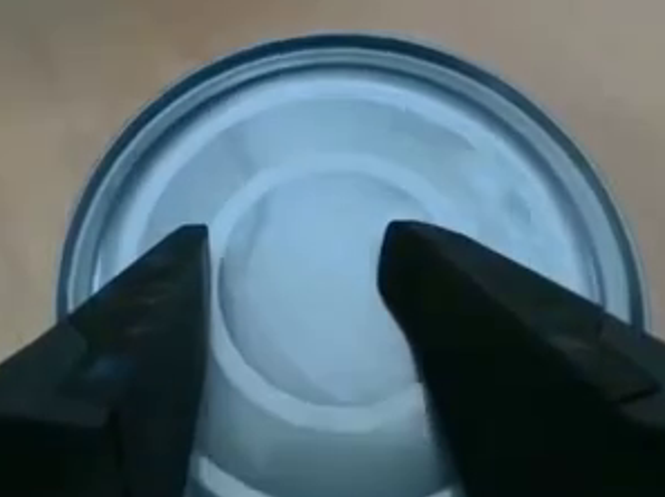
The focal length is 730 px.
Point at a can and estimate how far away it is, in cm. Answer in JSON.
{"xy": [336, 133], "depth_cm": 12.3}
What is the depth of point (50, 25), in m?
0.150
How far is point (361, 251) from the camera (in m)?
0.117
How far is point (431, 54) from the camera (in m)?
0.124
